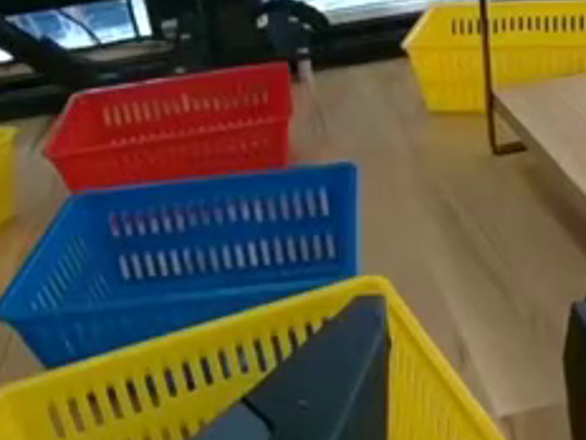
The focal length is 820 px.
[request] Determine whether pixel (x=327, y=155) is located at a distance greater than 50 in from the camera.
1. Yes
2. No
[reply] 2. No
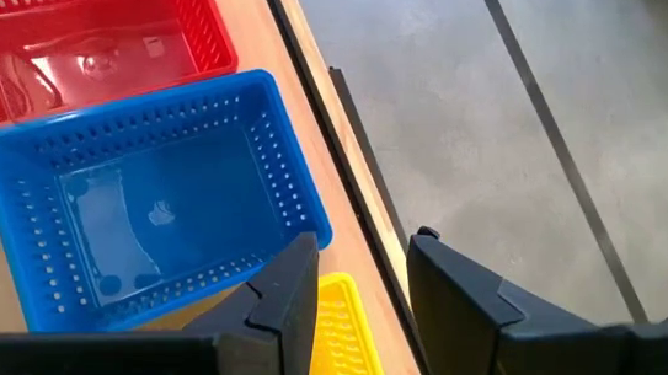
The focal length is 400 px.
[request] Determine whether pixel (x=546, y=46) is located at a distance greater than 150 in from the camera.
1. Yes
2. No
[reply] 2. No
